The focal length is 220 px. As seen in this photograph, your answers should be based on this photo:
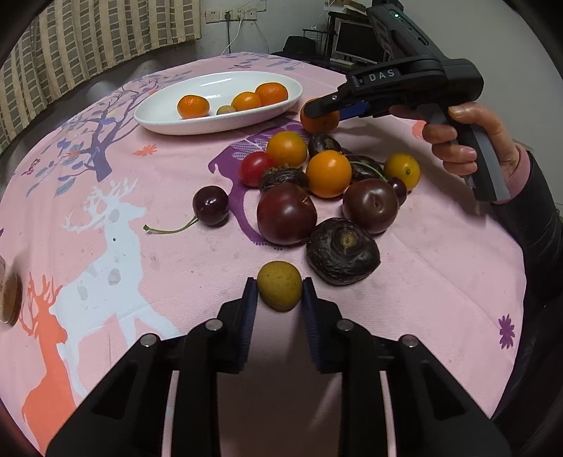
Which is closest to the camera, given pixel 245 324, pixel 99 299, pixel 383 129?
pixel 245 324

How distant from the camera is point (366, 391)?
0.05 metres

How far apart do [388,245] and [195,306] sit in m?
0.14

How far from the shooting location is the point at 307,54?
0.96 m

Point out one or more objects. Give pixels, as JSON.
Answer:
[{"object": "dark sleeve", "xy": [544, 225]}]

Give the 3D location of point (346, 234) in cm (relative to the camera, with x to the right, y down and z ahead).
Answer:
(4.2, 0.2, 12.8)

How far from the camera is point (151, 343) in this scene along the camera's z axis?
62 millimetres

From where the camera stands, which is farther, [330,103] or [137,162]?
[137,162]

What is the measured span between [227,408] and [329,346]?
7.1cm

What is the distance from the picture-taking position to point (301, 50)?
948 mm

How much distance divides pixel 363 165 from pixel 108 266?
22.9 cm

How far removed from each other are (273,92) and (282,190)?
0.19 m

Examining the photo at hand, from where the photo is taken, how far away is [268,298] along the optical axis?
0.379 ft

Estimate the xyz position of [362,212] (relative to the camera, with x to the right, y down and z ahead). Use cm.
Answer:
(5.5, -1.2, 13.4)

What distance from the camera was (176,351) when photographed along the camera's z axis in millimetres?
67

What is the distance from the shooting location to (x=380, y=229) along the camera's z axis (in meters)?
0.14

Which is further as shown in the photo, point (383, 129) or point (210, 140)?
point (383, 129)

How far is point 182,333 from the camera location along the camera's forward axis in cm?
10.9
